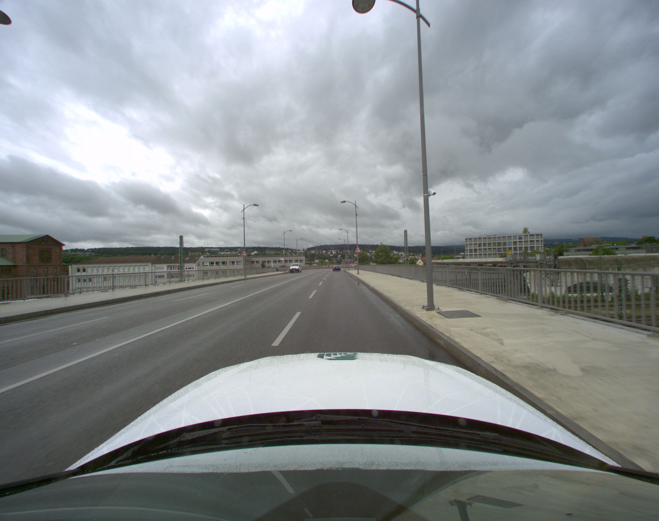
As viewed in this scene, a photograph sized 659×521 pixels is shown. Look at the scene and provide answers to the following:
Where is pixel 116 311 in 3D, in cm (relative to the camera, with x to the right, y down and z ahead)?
(-745, 177, 845)

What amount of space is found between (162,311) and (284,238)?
4455 centimetres

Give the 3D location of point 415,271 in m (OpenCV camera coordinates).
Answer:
(5.06, 0.79, 15.42)

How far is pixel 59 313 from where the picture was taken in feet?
28.9

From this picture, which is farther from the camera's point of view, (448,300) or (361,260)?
(361,260)

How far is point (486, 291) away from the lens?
8.06m

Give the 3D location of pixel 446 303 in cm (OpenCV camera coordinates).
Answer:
(331, 130, 728)

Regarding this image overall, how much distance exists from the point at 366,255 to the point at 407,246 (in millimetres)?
18645

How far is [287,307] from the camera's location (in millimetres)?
8278

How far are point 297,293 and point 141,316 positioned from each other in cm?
621

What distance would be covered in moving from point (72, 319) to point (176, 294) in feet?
19.6

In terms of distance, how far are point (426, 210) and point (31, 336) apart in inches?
390

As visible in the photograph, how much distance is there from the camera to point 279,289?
13.7m

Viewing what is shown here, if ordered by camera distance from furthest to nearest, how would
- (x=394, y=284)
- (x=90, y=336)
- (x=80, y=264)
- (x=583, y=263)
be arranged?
1. (x=80, y=264)
2. (x=583, y=263)
3. (x=394, y=284)
4. (x=90, y=336)

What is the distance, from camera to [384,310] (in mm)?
7469

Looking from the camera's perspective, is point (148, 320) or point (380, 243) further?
point (380, 243)

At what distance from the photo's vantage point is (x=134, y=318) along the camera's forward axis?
7.08m

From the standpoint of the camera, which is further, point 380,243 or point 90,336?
point 380,243

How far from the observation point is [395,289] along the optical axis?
11.2 meters

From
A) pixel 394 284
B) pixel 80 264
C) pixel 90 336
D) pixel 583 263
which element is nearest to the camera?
pixel 90 336

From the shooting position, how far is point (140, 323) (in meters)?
6.52

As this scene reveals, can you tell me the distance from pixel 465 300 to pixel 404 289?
141 inches

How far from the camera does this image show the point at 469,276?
9.18 metres
